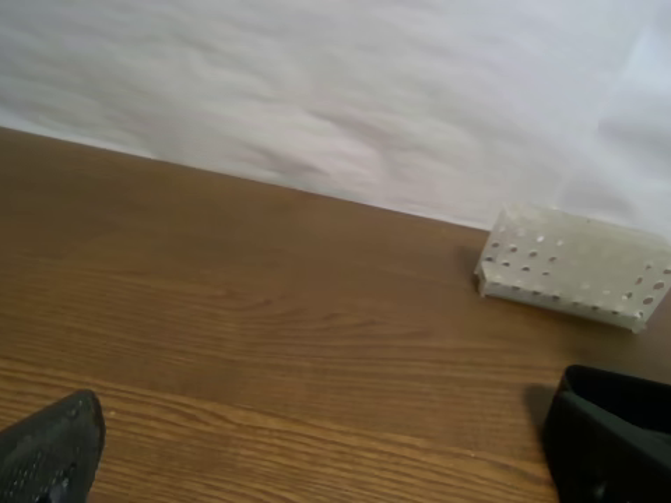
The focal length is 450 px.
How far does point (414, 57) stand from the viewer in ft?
1.80

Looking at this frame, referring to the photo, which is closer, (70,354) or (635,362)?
(70,354)

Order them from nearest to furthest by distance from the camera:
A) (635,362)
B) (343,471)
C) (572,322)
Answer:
(343,471) < (635,362) < (572,322)

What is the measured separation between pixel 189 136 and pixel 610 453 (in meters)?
0.62

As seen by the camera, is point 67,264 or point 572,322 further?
point 572,322

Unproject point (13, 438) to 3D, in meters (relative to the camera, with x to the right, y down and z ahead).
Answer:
(-0.053, 0.031, 0.072)

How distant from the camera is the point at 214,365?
33.1 centimetres

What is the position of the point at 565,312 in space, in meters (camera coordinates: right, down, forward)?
(0.249, 0.066, 0.498)

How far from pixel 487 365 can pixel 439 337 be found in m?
0.05

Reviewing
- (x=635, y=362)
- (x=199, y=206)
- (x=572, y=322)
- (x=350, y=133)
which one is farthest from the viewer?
(x=350, y=133)

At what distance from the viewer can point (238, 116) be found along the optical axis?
59.4 centimetres

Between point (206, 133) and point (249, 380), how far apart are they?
0.40m

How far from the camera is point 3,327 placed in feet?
1.04

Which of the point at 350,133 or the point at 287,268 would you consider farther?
the point at 350,133

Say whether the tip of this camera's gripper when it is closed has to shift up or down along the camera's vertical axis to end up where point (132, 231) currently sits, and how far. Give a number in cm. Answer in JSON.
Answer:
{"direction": "up", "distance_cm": 5.7}

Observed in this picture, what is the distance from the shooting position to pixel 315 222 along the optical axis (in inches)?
22.16

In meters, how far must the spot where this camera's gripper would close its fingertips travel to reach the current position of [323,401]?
0.24

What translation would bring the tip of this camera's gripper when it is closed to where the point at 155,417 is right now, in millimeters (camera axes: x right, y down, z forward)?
(-112, 70, 188)

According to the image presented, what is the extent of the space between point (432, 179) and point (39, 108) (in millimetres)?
547

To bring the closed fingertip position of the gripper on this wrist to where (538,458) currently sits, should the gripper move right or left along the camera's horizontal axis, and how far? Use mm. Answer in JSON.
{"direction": "right", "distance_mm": 146}

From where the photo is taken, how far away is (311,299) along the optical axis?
0.42 m

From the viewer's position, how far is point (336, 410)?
0.32m

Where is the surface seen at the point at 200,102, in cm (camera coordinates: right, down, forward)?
(-17.7, -19.5, 58.7)

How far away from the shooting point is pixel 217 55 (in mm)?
557

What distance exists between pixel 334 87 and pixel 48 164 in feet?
1.22

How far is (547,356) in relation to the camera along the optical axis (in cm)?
42.6

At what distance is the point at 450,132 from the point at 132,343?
455 mm
